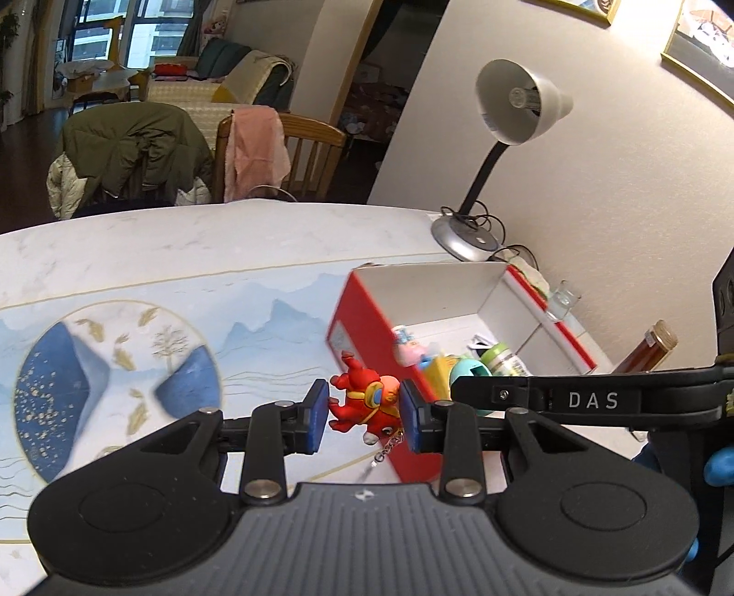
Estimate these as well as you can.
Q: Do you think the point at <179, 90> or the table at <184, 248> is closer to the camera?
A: the table at <184, 248>
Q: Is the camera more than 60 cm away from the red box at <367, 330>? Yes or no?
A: no
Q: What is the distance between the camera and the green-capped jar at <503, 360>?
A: approx. 43.0 cm
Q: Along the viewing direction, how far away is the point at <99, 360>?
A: approx. 28.7 cm
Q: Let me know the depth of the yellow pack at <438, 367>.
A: approx. 37.5 cm
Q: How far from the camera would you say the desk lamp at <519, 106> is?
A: approx. 44.5 cm
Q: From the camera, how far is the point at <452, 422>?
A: approx. 9.1 cm
